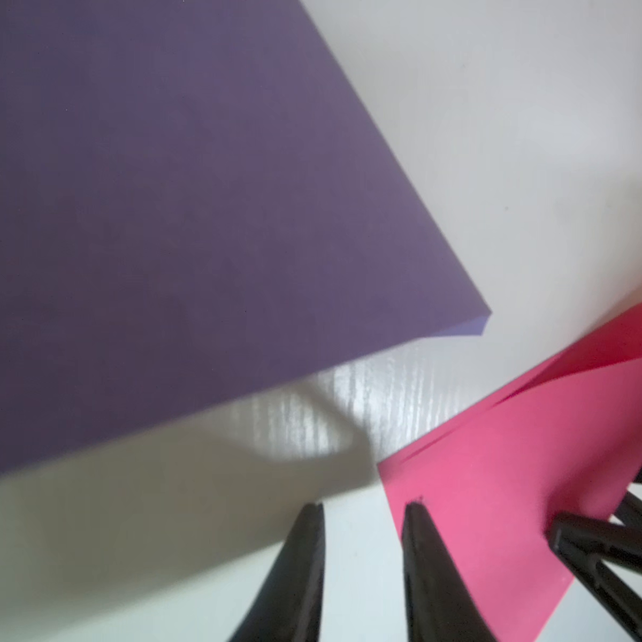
In the pointing direction, the distance still to close between the jaws and the purple paper located at (114,121) is 6 mm.
With respect to the gripper tips, the lateral displacement of the purple paper located at (114,121) is 42 mm left.
Viewed through the wrist-mounted camera, the purple paper located at (114,121) is displaced vertically from the gripper's boresight by 89 mm up.
